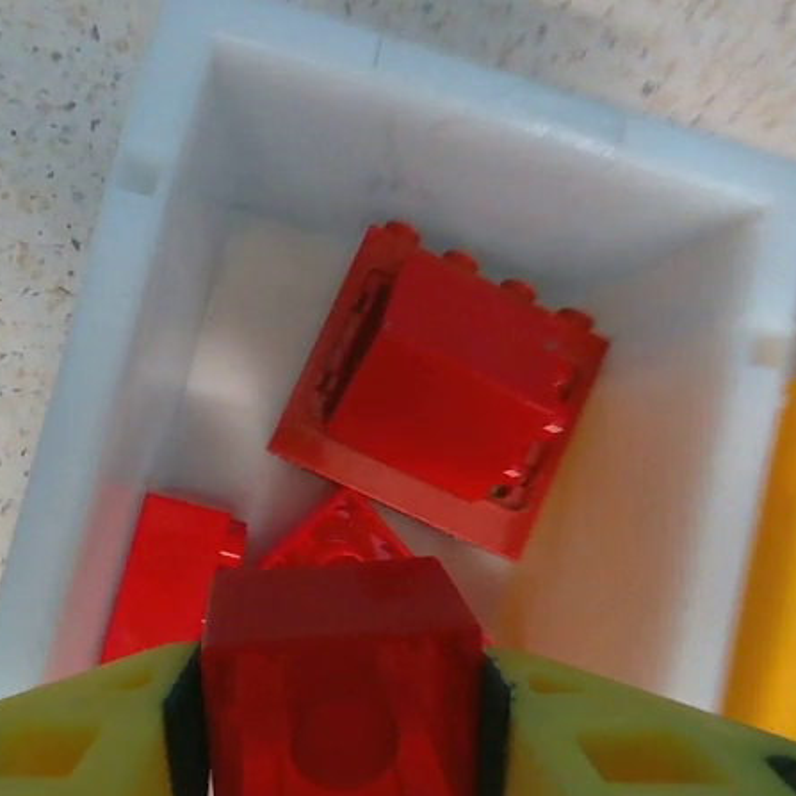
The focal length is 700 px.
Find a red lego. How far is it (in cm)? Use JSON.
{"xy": [342, 666], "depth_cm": 7.6}
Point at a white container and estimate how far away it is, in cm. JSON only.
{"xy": [287, 129], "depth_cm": 13.5}
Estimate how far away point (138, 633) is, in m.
0.150
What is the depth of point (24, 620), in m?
0.107
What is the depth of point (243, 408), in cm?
18.6
